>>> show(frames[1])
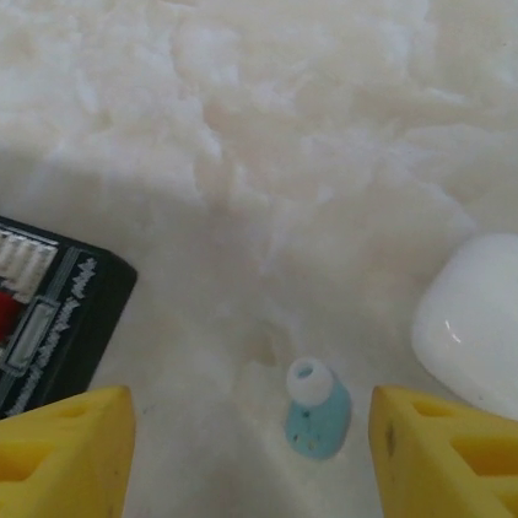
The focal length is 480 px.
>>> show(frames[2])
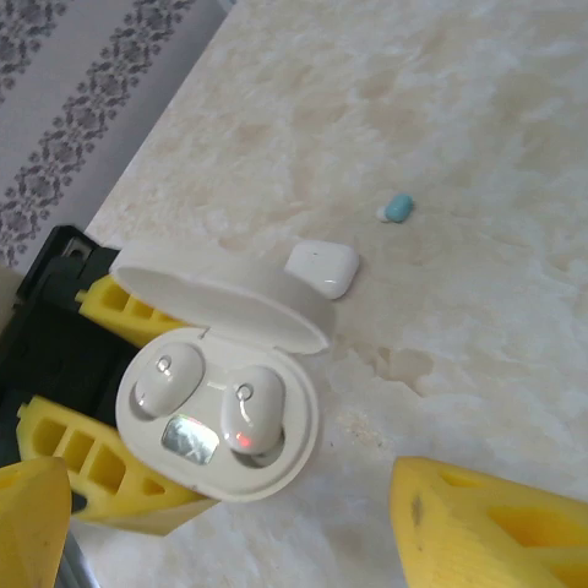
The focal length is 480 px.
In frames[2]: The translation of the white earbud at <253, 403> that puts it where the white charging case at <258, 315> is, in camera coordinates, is 0.1 centimeters right, 2.1 centimeters up and 0.4 centimeters back.
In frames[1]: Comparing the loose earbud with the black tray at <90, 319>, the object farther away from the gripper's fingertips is the black tray.
